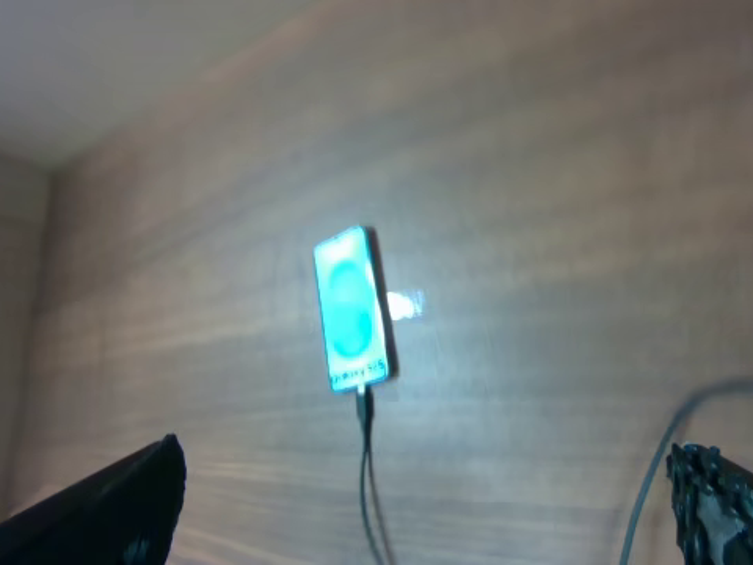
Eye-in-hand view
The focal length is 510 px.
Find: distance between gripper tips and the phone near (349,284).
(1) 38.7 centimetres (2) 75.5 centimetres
(1) 38.7 centimetres

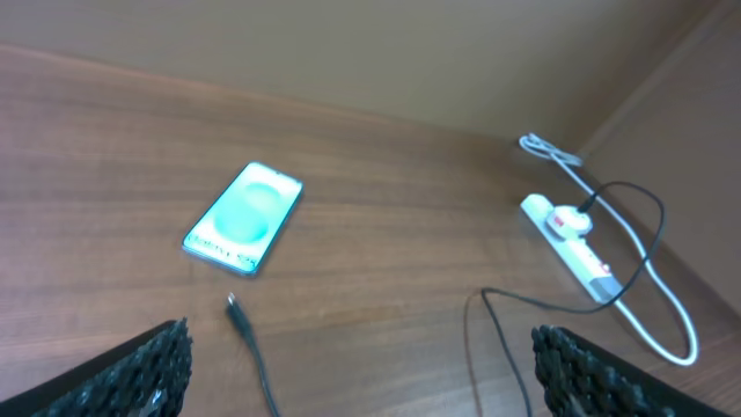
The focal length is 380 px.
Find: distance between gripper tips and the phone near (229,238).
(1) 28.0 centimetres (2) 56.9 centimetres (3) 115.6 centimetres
(1) 28.0 centimetres

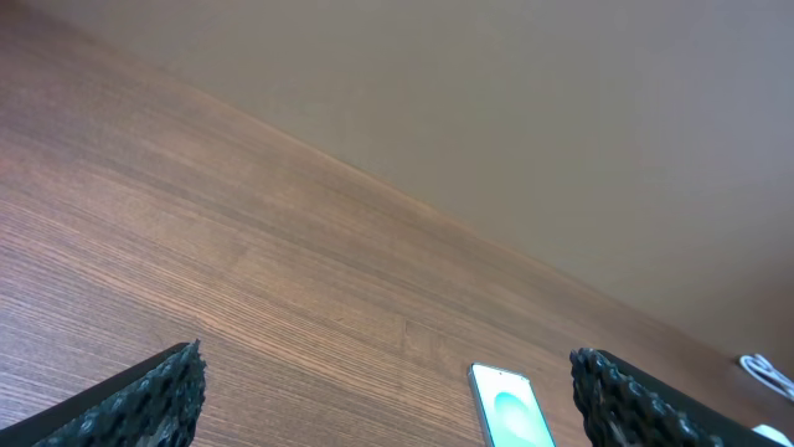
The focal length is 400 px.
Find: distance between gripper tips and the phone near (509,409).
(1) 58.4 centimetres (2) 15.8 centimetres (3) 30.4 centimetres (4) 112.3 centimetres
(3) 30.4 centimetres

